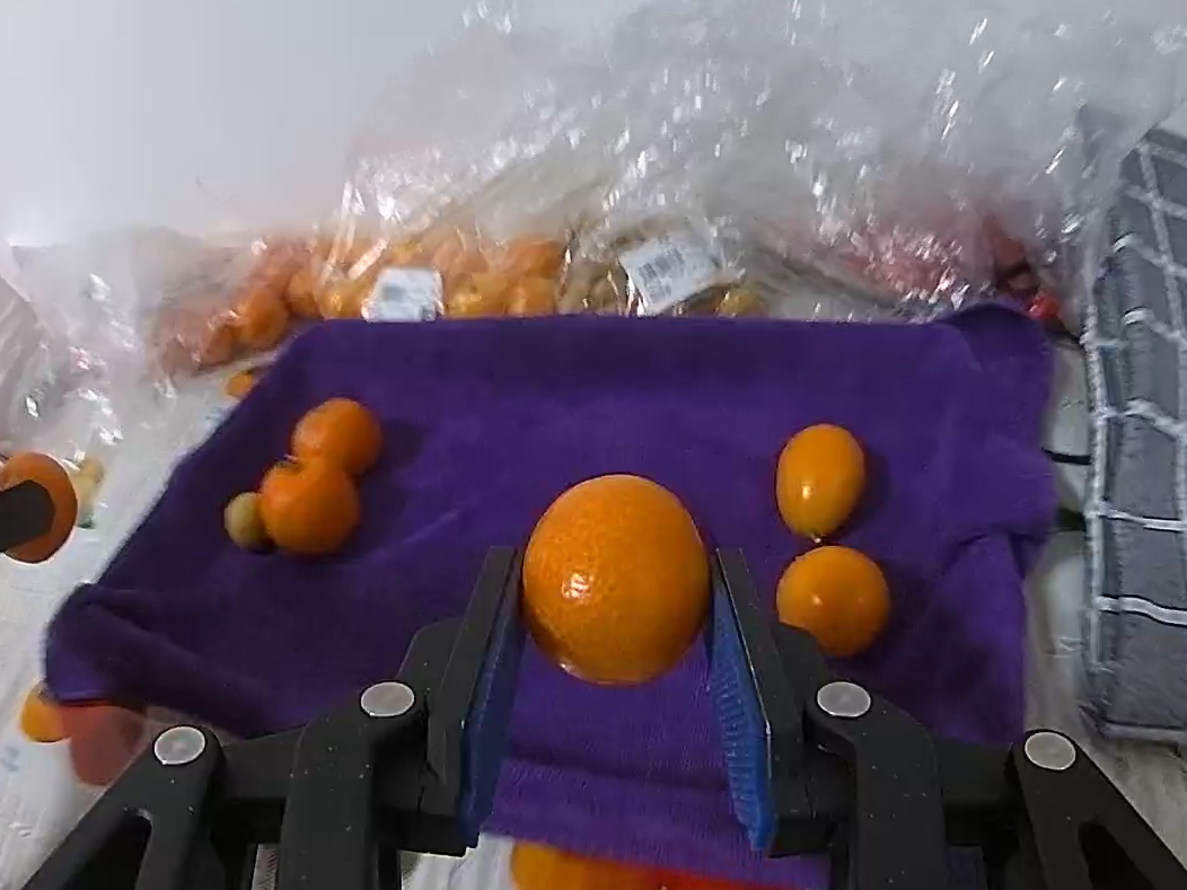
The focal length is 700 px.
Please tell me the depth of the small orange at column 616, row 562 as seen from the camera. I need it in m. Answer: 0.108 metres
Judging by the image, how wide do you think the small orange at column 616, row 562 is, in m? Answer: 0.031 metres
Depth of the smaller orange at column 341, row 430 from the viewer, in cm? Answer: 29.0 centimetres
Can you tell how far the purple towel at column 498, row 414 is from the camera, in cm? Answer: 32.4 centimetres
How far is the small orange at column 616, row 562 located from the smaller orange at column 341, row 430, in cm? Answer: 21.9 centimetres
